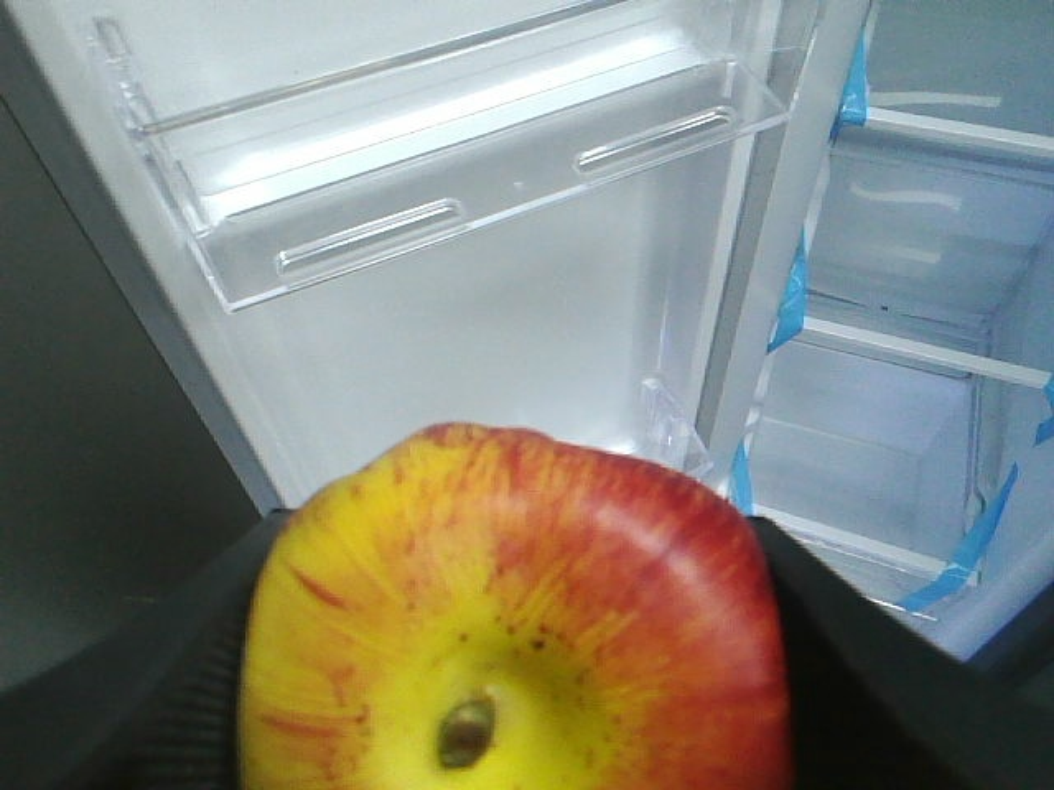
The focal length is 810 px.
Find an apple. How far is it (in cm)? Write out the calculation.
Location: (506, 608)
Edge pixels: (252, 606), (774, 606)
Size in pixels = 774 - 252 = 522 px
Physical size ≈ 5.9 cm
Distance from the camera = focal length * physical size / size in pixels = 810 * 5.9 / 522 = 9.2 cm
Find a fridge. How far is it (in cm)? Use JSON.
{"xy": [730, 242], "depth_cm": 51.5}
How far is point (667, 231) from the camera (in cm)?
52.4
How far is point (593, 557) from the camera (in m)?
0.089
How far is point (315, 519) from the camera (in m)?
0.095
